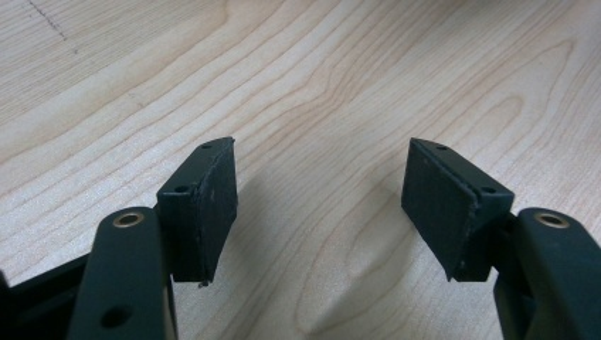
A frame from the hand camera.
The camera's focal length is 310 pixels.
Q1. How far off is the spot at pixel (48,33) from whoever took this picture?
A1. 0.141 meters

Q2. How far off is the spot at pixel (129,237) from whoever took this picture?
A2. 0.062 meters

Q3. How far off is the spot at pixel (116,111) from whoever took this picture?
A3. 0.123 meters

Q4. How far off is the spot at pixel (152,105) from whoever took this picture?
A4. 0.124 meters

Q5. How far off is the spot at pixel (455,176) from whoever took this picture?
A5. 0.072 meters

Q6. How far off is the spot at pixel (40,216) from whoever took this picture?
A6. 0.103 meters

